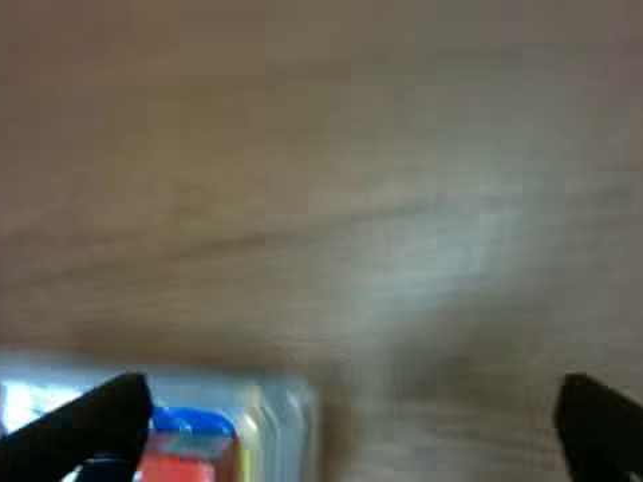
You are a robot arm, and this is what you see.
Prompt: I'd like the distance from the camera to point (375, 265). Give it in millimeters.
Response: From the lens, point (375, 265) is about 264 mm away.

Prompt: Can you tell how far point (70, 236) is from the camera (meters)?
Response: Point (70, 236) is at a depth of 0.335 m.

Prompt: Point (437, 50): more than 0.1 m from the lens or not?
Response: Yep

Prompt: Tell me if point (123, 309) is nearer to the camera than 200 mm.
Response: Nope

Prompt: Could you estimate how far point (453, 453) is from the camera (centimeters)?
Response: Looking through the camera, point (453, 453) is about 23.9 cm away.

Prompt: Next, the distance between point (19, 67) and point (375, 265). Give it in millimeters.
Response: Measured in 3D, the distance from point (19, 67) to point (375, 265) is 340 mm.

